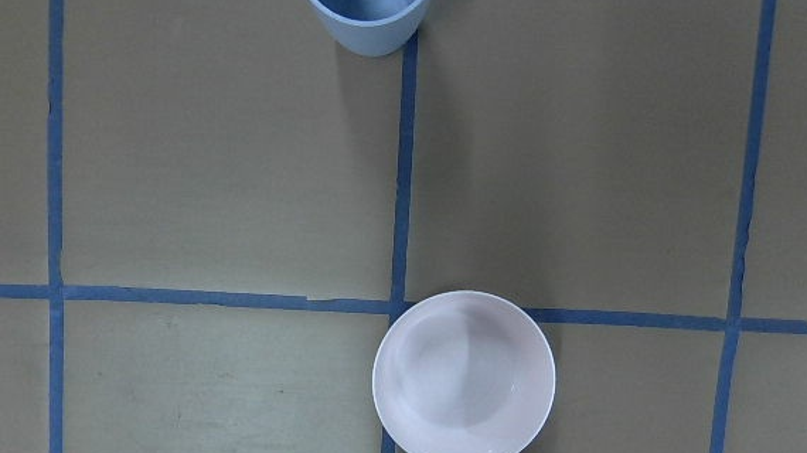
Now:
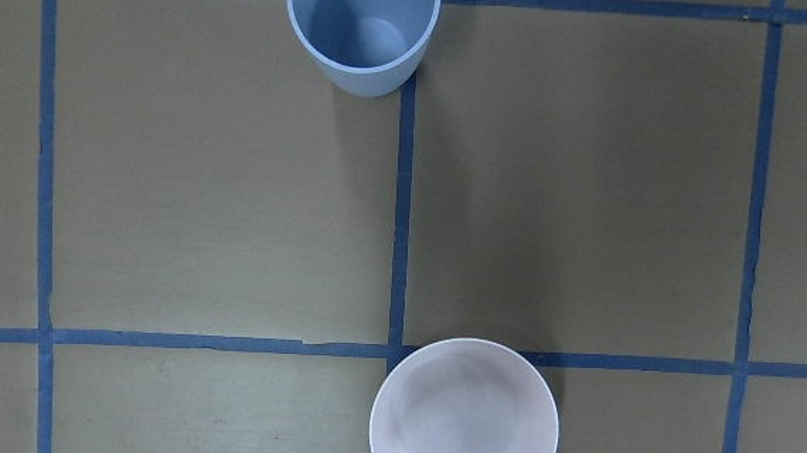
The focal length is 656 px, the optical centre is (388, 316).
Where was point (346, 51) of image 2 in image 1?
[349, 9]
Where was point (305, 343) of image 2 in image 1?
[309, 299]
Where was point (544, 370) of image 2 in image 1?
[542, 325]
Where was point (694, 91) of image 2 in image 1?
[690, 51]
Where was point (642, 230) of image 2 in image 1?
[638, 188]
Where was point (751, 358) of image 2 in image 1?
[743, 315]
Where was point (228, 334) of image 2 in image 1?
[234, 291]
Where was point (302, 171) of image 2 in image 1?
[306, 130]
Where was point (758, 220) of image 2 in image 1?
[751, 179]
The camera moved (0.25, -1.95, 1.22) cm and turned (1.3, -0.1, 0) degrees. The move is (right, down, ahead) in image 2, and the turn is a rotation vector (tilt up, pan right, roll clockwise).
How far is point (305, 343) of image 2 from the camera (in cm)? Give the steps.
Same point in image 1: (309, 299)
Lens distortion: small
Corrected for the turn = (309, 299) rotated by (-1.3, 0.1, 0) degrees = (310, 314)
Shift in y = 314 - 343 = -29 px
Pixels from centre = 314 - 316 = -2 px
Depth = (focal length * move down - pixels from centre * move ahead) / shift = (656 * (-1.95) - (-2) * 1.22) / (-29) = (-1279.2 - (-2.44)) / (-29) = -1276.76 / (-29) = 44.0 cm
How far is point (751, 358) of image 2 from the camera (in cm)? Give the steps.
Same point in image 1: (743, 315)
Lens distortion: small
Corrected for the turn = (743, 315) rotated by (-1.3, 0.1, 0) degrees = (745, 330)
Shift in y = 330 - 358 = -28 px
Pixels from centre = 330 - 316 = 14 px
Depth = (focal length * move down - pixels from centre * move ahead) / shift = (656 * (-1.95) - 14 * 1.22) / (-28) = (-1279.2 - 17.08) / (-28) = -1296.28 / (-28) = 46.3 cm
